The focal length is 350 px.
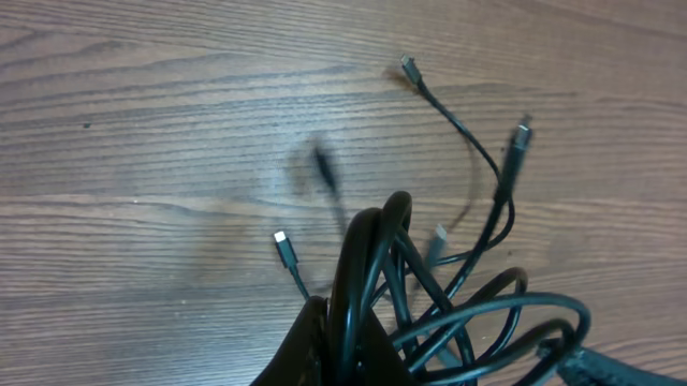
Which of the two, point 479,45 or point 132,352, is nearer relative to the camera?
point 132,352

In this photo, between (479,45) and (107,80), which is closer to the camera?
(107,80)

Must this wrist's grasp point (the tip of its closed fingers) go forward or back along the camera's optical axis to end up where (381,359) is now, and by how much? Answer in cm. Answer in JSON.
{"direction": "back", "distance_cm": 3.4}

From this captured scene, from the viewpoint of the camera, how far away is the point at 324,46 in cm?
30.8

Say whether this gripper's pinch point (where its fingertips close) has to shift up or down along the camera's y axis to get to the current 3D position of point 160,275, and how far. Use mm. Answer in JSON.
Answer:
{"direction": "down", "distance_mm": 30}

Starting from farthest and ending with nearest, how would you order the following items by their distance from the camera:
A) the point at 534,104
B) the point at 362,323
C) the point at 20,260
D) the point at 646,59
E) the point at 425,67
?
the point at 646,59
the point at 534,104
the point at 425,67
the point at 20,260
the point at 362,323

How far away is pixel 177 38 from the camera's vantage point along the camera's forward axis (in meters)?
0.276

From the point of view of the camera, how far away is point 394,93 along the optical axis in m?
0.326

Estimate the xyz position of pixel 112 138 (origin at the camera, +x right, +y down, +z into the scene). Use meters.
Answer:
(-0.177, -0.042, 0.264)

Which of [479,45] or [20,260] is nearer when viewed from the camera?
[20,260]

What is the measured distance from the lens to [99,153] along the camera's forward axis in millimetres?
261

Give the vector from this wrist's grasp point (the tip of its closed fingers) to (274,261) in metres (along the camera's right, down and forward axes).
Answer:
(-0.059, 0.024, 0.201)

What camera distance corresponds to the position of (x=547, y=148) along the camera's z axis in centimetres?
37.4

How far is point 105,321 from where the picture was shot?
0.263 m

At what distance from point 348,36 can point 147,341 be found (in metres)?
0.305

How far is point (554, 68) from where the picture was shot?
1.235ft

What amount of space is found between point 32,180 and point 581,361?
0.358m

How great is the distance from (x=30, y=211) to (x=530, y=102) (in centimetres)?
45.4

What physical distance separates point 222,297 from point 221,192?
3.40 inches

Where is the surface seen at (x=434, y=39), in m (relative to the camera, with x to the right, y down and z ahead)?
(0.087, -0.150, 0.337)

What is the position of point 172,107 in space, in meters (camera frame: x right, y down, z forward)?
(-0.136, -0.068, 0.275)

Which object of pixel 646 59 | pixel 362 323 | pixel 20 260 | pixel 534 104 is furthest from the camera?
pixel 646 59

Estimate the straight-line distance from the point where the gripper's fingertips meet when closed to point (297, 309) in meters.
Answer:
0.221

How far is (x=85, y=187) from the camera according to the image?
0.849ft

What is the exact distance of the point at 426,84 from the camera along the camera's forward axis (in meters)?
0.335

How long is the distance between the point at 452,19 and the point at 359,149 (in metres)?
0.164

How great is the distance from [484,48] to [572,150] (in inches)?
5.96
